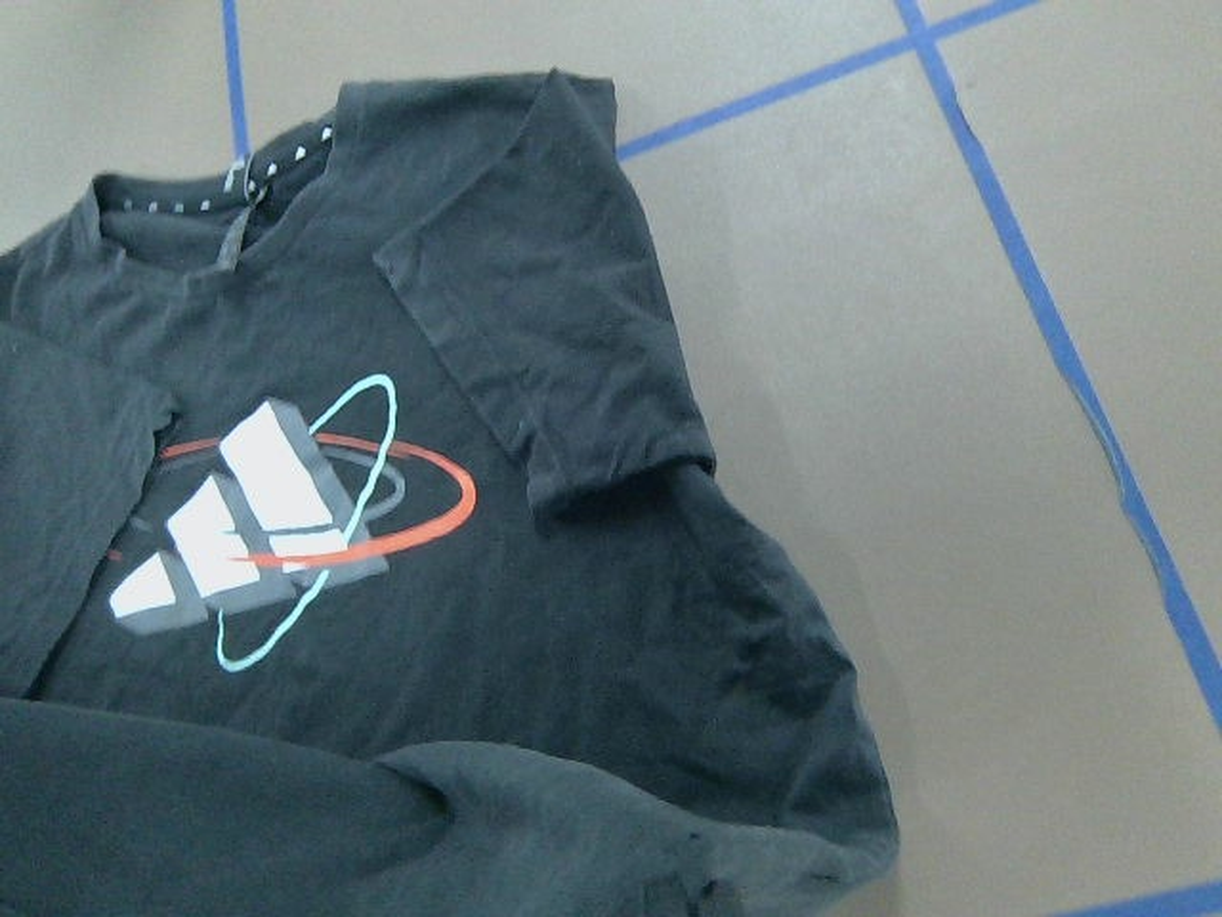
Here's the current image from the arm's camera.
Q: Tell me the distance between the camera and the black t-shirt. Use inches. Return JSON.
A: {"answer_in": 18.4}
